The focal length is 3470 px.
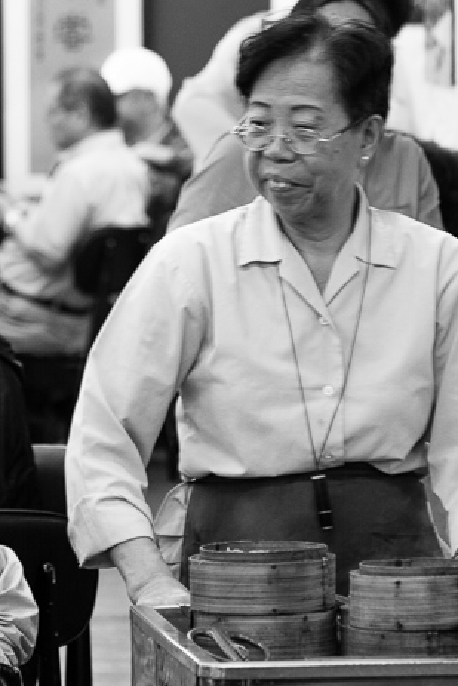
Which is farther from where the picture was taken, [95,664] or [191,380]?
[95,664]

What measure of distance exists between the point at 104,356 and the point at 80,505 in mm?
236

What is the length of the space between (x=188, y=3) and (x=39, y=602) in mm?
14757

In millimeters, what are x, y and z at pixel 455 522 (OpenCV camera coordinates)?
(329, 260, 5060)

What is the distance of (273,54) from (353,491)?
657mm

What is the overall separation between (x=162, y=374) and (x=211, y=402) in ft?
0.28

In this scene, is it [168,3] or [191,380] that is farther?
[168,3]

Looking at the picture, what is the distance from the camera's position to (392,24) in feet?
27.1

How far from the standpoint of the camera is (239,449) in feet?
16.5

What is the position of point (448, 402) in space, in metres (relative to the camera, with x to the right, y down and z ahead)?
(0.32, 0.09, 5.15)

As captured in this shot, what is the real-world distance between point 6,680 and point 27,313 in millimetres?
8754

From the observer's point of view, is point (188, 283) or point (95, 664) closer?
point (188, 283)

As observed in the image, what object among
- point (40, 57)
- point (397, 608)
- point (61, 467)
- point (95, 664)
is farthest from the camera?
point (40, 57)

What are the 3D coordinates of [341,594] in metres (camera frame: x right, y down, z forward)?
(0.16, 0.36, 5.00)

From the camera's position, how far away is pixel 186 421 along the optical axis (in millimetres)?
5156

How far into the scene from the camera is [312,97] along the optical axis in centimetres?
509

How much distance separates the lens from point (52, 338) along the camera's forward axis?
13.7m

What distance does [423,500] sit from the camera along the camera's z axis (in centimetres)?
518

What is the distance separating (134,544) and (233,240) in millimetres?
503

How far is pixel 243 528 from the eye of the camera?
16.6 feet

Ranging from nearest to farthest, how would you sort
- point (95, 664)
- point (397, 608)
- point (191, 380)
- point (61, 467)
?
point (397, 608)
point (191, 380)
point (61, 467)
point (95, 664)

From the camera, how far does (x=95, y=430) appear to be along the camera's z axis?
5068mm

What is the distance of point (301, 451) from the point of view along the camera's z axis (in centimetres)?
502
